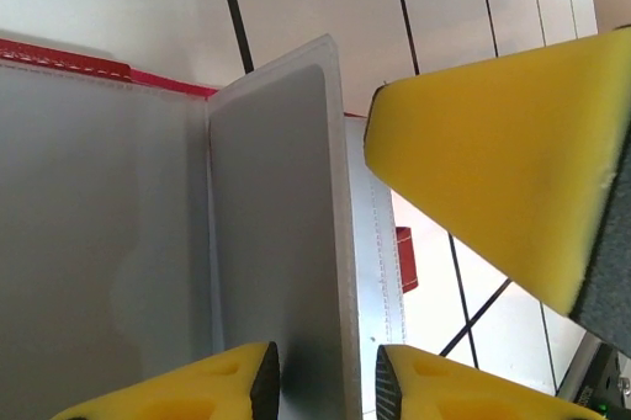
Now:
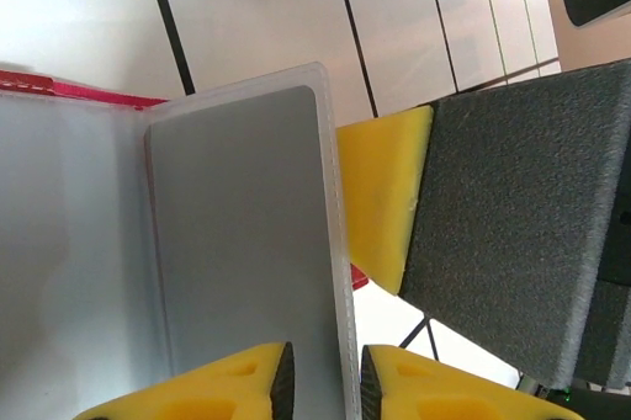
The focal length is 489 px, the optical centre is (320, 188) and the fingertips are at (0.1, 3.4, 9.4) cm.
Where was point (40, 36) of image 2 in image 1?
[118, 23]
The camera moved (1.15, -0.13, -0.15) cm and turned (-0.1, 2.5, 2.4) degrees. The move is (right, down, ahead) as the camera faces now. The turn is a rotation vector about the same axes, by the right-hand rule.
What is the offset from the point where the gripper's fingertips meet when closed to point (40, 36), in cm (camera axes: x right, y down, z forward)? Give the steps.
Match in image 1: (118, 23)
Lens distortion: small
With the camera's turn undone = (118, 23) rotated by (0.1, -2.5, -2.4) degrees = (85, 28)
Shift in x = 85 - 40 = 45 px
Pixels from centre = 85 - 320 = -235 px
Depth = (focal length · move right - pixels from centre · move ahead) / shift = (489 · 1.15 - (-235) · (-0.15)) / 45 = (562.35 - 35.25) / 45 = 527.1 / 45 = 11.7 cm
Right of the camera = (x - centre x) · depth / focal length = (40 - 320) · 11.7 / 489 = -6.7 cm
Down from the camera = (y - centre y) · depth / focal length = (36 - 188) · 11.7 / 489 = -3.6 cm
Offset = (right, down, depth) - fingertips = (-6.7, -3.6, 11.7) - (0.1, 3.4, 9.4) = (-6.8, -7.0, 2.3) cm
Would the fingertips close on that exact spot? no
